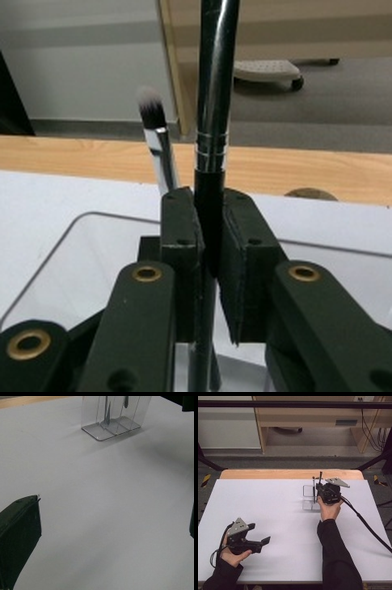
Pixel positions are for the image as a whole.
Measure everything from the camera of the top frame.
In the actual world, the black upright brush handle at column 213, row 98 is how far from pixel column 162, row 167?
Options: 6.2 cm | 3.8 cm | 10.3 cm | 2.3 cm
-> 2.3 cm
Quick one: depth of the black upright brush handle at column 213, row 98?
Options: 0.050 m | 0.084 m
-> 0.084 m
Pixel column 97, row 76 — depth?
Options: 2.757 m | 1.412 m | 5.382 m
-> 1.412 m
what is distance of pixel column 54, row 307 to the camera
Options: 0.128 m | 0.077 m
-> 0.128 m
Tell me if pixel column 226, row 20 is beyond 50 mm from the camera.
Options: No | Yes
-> Yes
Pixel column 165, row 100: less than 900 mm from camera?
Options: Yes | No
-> No
